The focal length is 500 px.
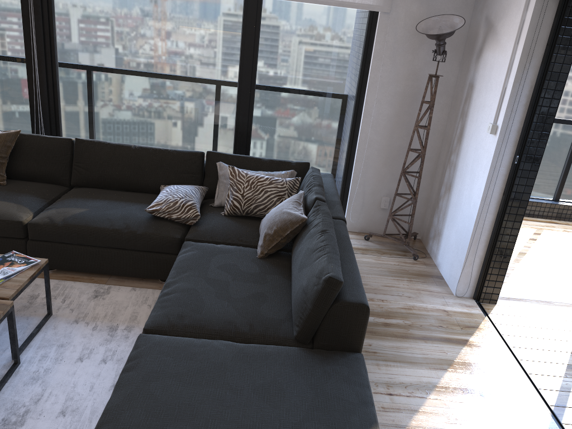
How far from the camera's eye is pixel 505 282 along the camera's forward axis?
385cm

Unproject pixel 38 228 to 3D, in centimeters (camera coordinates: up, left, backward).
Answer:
(-4, 153, -305)

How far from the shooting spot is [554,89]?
2948 mm

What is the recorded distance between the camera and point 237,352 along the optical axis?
2070 mm

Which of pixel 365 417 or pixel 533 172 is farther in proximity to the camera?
pixel 533 172

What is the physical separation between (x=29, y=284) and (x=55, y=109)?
6.93ft

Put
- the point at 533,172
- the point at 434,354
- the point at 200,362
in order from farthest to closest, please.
the point at 533,172 → the point at 434,354 → the point at 200,362

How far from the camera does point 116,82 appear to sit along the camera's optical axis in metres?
3.99

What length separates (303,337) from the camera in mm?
2179

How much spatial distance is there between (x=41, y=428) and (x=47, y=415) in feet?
0.23

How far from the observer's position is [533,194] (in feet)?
17.8

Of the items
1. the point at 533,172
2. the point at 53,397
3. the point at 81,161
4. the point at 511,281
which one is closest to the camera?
the point at 53,397

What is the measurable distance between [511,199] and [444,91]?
115 cm

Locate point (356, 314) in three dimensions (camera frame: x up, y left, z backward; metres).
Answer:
(-0.40, -0.30, -2.13)

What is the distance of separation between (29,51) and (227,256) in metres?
2.49

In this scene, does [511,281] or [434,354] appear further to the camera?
[511,281]

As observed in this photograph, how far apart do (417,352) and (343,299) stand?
945mm

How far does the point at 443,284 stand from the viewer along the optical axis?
11.9ft

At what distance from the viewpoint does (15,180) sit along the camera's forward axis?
3.65 metres

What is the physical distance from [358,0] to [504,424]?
9.71ft

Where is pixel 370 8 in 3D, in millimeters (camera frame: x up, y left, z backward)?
(1587, -629, -3683)

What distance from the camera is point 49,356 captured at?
2441 mm

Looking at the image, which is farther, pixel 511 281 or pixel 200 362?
pixel 511 281
